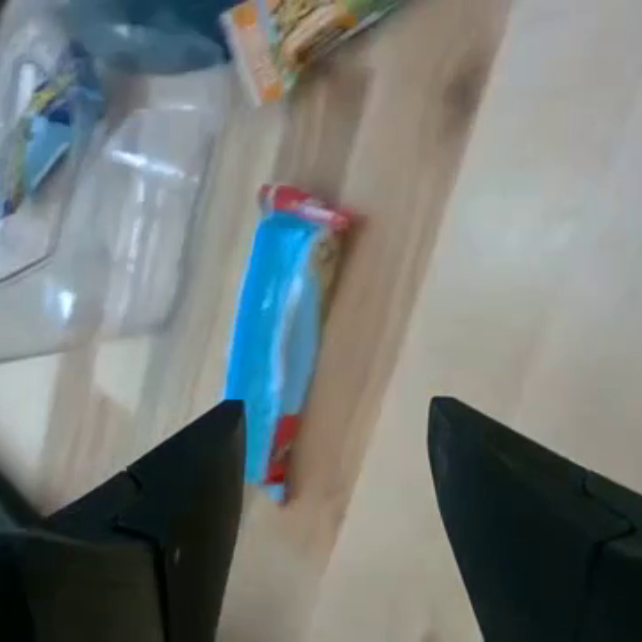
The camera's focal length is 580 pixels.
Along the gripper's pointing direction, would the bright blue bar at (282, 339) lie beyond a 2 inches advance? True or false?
true
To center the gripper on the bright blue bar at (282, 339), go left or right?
left
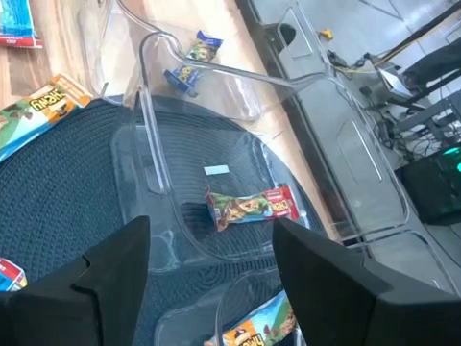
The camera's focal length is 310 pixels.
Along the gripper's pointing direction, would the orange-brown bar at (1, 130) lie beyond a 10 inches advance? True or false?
false
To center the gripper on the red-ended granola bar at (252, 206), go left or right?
right
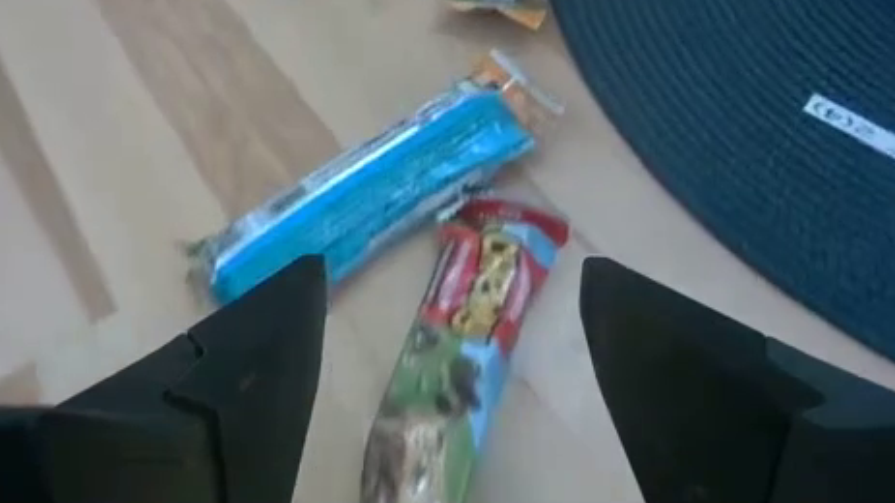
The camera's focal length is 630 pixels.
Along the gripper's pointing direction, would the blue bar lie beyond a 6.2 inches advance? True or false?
false
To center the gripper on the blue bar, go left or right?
left
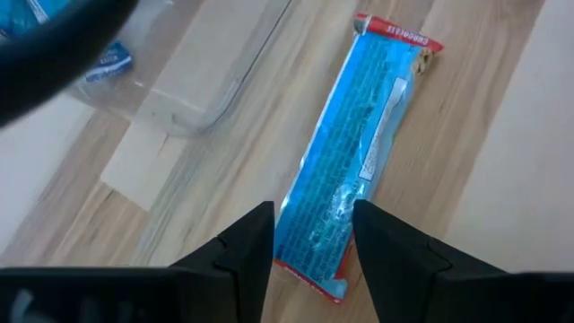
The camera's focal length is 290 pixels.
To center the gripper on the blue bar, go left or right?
right
